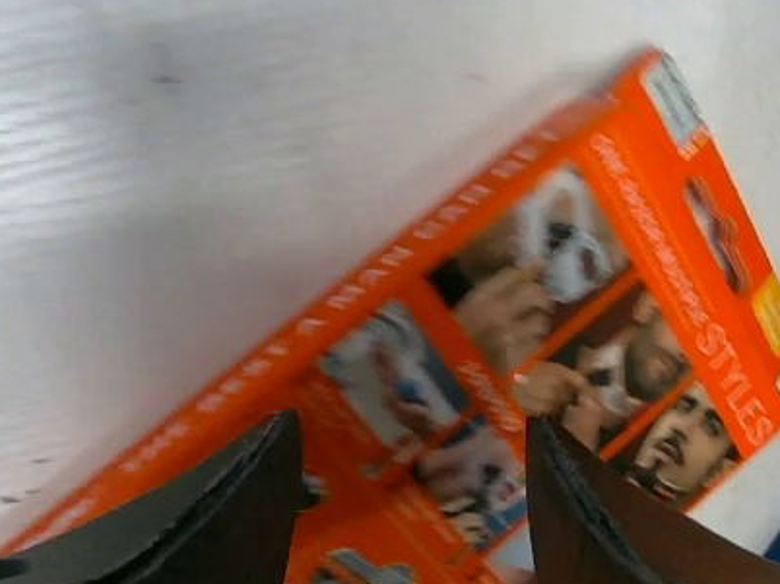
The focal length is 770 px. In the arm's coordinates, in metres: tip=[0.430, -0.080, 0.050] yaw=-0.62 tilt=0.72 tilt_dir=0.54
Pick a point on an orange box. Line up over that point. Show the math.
Orange box: pixel (592, 284)
Spot straight below the gripper: (399, 410)
Error right in the image ≈ 0.044 m
Error up in the image ≈ 0.024 m
Image right, in the arm's axes = (cos(yaw), sin(yaw)) = (cos(-0.62), sin(-0.62)) = (0.814, -0.581)
Image up, in the arm's axes = (-sin(yaw), cos(yaw)) = (0.581, 0.814)
Move = error right · image right + error up · image up = 0.044 · (0.814, -0.581) + 0.024 · (0.581, 0.814) = (0.050, -0.006) m
New position = tip + move = (0.430, -0.080) + (0.050, -0.006) = (0.480, -0.086) m
Distance to move = √(0.050² + (-0.006)²) = 0.050 m
Lined up before moving (within 0.02 m)? 0.050 ≥ 0.02, so no
